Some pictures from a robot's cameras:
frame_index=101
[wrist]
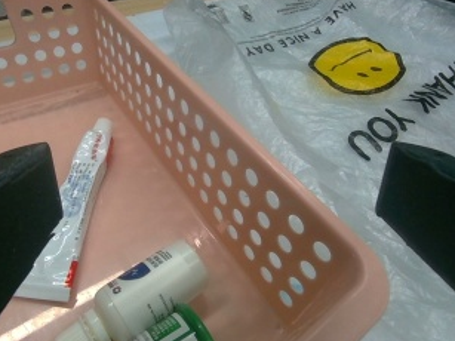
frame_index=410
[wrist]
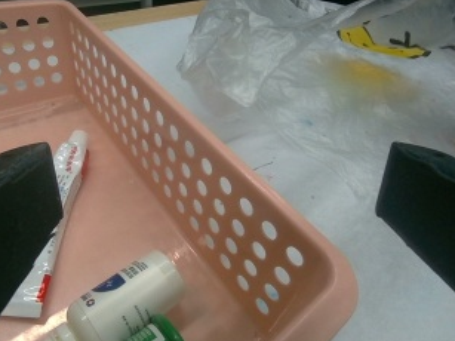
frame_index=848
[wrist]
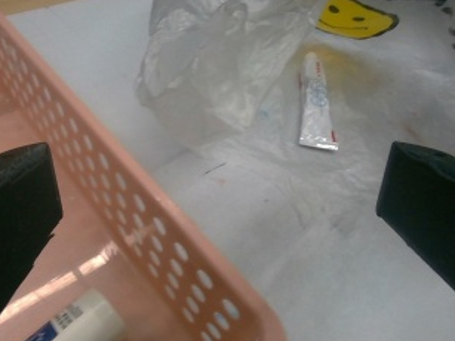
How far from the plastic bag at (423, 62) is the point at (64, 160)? about 0.436 metres
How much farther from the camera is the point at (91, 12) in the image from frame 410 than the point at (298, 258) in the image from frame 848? 1.381 metres
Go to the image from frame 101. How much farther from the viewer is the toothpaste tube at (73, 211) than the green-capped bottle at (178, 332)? about 0.056 metres
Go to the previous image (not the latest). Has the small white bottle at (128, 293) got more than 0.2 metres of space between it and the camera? no
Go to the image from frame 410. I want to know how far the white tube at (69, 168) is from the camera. about 0.210 metres
